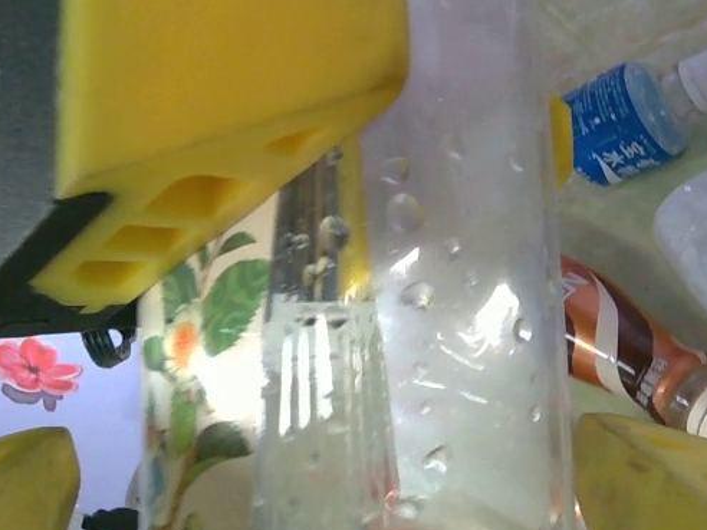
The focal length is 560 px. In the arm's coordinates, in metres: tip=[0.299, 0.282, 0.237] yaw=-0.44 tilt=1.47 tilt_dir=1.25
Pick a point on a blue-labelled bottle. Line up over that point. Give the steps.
Blue-labelled bottle: pixel (625, 121)
Going straight down, the gripper lands at: (323, 448)
Error right in the image ≈ 0.075 m
Error up in the image ≈ 0.233 m
Image right, in the arm's axes = (cos(yaw), sin(yaw)) = (cos(-0.44), sin(-0.44)) = (0.905, -0.426)
Image up, in the arm's axes = (-sin(yaw), cos(yaw)) = (0.426, 0.905)
Move = error right · image right + error up · image up = 0.075 · (0.905, -0.426) + 0.233 · (0.426, 0.905) = (0.167, 0.179) m
New position = tip + move = (0.299, 0.282) + (0.167, 0.179) = (0.466, 0.461) m
Distance to move = √(0.167² + 0.179²) = 0.245 m
Lined up before the move (within 0.02 m)? 0.245 ≥ 0.02, so no
